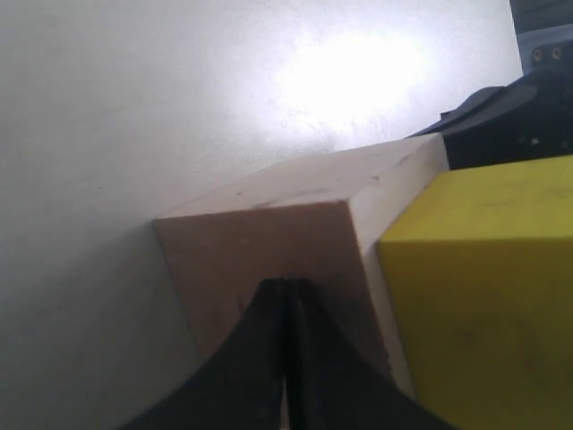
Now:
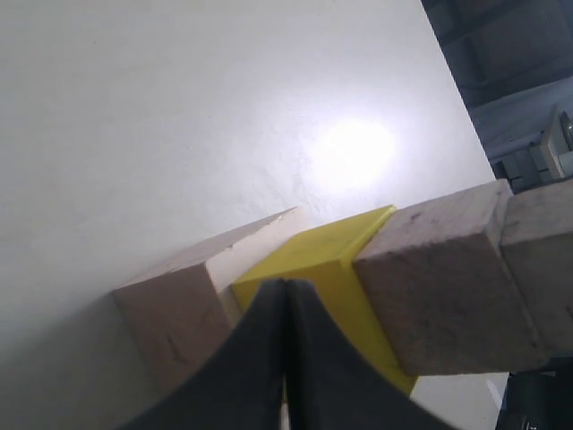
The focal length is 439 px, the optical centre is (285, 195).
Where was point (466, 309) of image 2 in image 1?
out of view
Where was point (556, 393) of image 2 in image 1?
hidden
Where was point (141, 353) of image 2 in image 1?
[187, 312]
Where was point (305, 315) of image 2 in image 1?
on the gripper
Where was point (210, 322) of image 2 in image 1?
[330, 297]
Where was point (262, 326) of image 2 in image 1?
on the gripper
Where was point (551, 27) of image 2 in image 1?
out of view
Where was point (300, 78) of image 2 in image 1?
out of view
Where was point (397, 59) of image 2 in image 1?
out of view
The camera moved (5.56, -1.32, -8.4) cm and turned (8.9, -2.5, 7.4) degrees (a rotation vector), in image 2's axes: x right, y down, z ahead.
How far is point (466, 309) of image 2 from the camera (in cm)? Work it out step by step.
Match in image 1: out of view, so can't triangulate
Estimated depth: about 14.7 cm
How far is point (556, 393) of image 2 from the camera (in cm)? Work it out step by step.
Match in image 1: hidden, so can't triangulate
Estimated depth: about 138.1 cm
